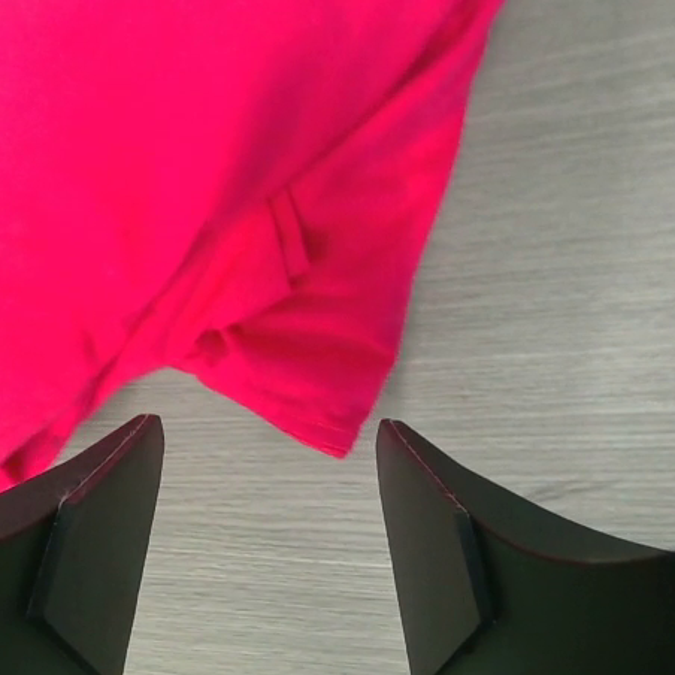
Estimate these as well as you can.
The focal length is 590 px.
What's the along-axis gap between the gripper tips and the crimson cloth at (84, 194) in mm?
79
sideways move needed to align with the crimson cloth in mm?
60 left
